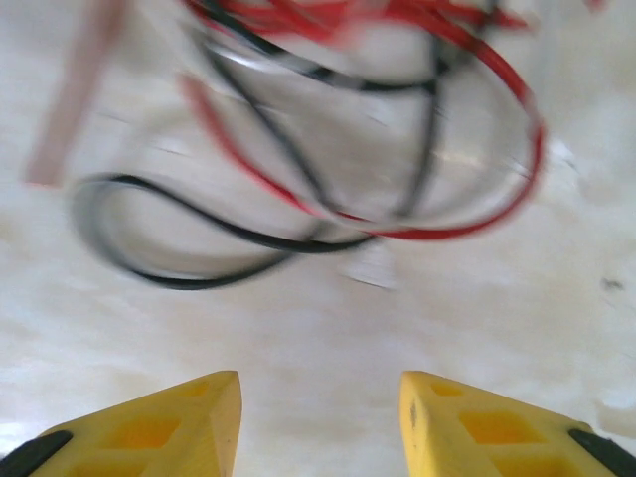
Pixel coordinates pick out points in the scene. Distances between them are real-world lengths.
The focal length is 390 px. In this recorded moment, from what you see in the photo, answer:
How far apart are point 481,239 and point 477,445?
0.198 feet

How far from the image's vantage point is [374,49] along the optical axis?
0.094 m

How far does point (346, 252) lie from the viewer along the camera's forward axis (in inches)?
4.31

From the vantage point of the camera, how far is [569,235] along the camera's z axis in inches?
4.18

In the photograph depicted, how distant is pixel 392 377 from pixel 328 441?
1.27 inches

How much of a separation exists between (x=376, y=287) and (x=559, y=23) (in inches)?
3.11

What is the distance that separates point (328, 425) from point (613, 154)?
0.373 ft

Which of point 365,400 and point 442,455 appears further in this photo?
point 365,400

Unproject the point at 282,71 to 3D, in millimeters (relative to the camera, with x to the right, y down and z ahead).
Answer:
(-9, -42, 96)

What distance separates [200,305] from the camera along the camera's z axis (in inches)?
4.57

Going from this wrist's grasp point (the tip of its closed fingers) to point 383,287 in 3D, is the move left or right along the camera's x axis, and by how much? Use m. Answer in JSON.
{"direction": "right", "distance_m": 0.018}

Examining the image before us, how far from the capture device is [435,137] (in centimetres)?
10.0

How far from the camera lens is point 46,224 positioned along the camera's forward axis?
11.0 centimetres

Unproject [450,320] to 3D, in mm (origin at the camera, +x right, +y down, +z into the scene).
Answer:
(39, 23, 115)

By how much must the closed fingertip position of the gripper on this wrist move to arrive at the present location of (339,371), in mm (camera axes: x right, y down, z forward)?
(6, 4, 28)

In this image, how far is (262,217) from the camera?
107mm

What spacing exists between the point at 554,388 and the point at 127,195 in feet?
0.457

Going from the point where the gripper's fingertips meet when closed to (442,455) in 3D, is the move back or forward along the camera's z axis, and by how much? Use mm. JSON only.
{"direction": "back", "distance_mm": 28}

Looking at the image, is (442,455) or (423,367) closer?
(442,455)

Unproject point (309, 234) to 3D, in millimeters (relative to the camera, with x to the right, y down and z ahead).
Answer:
(-2, -2, 108)

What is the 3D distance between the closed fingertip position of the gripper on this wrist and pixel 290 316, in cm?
2.8

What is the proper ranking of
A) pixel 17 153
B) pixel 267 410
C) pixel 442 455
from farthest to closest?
pixel 267 410
pixel 17 153
pixel 442 455

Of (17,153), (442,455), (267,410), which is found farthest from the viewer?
(267,410)

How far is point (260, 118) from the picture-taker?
3.93 inches

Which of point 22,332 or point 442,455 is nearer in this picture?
point 442,455

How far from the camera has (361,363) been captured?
0.120 meters

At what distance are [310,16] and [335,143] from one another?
0.099ft
